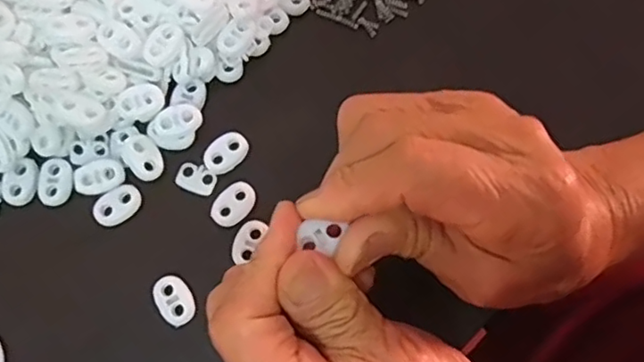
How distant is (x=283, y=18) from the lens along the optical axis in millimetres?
299

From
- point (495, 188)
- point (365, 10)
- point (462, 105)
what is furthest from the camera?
point (365, 10)

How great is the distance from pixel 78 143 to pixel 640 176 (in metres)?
0.248

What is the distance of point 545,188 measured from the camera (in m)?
0.169

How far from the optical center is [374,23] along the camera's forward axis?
30.1 cm

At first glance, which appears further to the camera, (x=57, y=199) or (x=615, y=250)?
(x=57, y=199)

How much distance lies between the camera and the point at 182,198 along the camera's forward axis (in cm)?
28.1

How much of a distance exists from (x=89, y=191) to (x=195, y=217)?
5.0 centimetres

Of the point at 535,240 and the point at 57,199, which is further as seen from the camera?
the point at 57,199

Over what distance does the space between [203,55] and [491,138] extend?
0.509 feet

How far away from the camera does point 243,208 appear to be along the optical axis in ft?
0.907

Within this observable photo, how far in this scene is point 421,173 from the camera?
0.171 m

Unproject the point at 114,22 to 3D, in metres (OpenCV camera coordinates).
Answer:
(-0.096, -0.074, 0.275)

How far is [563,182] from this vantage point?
16.9cm

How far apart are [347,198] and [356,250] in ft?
0.061

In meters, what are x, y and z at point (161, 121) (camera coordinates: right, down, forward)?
(-0.075, -0.028, 0.279)

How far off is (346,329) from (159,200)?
0.426 ft

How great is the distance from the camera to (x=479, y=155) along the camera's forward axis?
17.7 centimetres

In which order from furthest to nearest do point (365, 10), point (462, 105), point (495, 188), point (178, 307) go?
point (365, 10) → point (178, 307) → point (462, 105) → point (495, 188)

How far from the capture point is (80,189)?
276 mm

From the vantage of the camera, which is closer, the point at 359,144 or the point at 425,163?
the point at 425,163

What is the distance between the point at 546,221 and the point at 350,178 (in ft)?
0.193

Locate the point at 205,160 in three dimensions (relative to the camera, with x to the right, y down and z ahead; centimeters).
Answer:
(-5.5, -1.0, 28.2)
